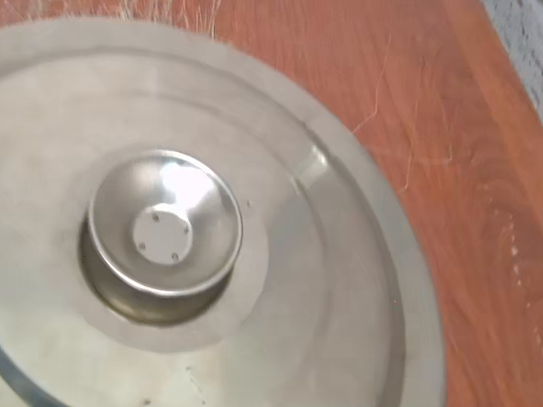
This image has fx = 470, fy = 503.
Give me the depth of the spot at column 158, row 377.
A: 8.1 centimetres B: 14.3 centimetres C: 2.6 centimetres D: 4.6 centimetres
B
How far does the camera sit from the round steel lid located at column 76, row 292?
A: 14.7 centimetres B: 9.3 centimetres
A
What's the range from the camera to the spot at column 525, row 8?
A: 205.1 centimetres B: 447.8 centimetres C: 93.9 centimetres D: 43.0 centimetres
D
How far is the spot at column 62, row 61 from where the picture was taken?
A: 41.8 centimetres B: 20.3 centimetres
B
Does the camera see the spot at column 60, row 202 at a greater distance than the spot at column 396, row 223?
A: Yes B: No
B
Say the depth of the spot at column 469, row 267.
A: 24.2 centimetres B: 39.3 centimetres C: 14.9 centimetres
A
